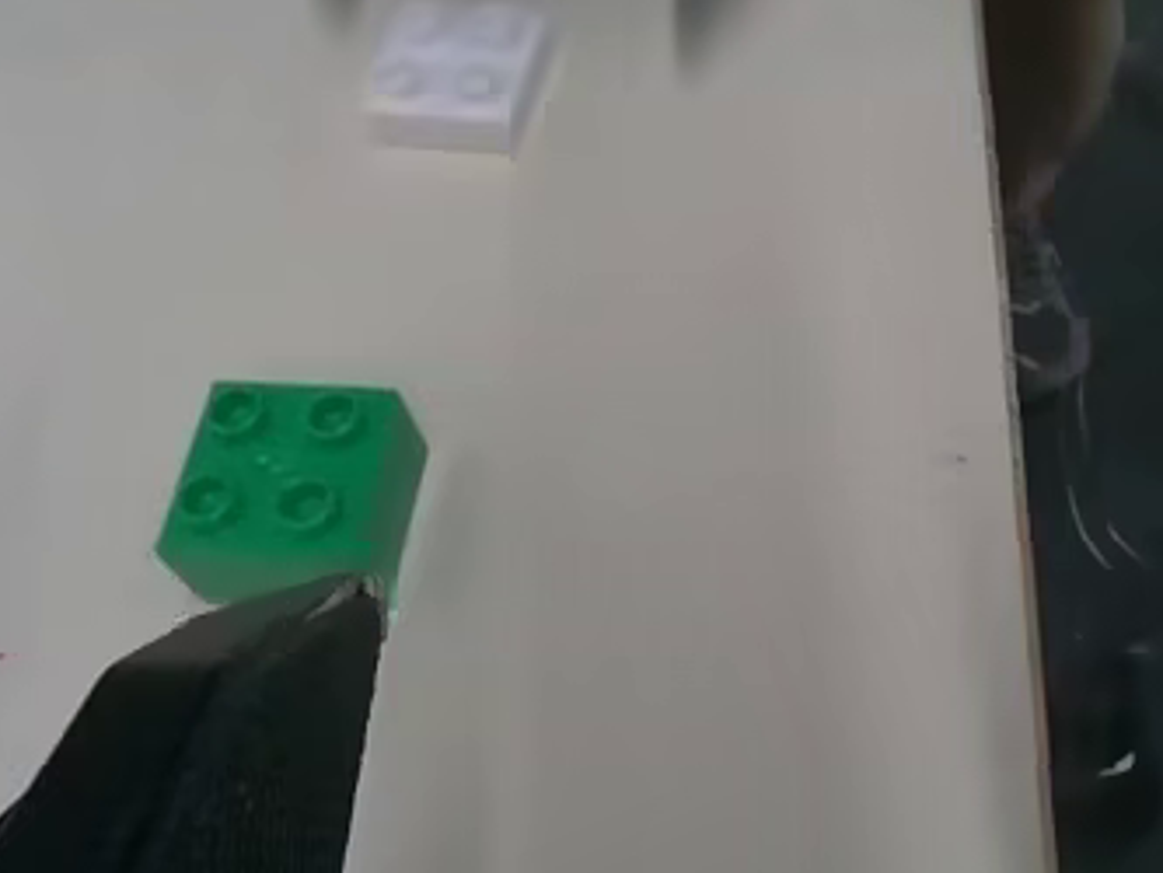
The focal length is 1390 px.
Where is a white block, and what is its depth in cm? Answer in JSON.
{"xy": [459, 68], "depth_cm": 26.0}
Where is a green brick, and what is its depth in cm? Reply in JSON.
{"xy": [295, 487], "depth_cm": 20.0}
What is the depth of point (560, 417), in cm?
22.8
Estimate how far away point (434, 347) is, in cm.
23.6
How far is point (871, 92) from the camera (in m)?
0.26
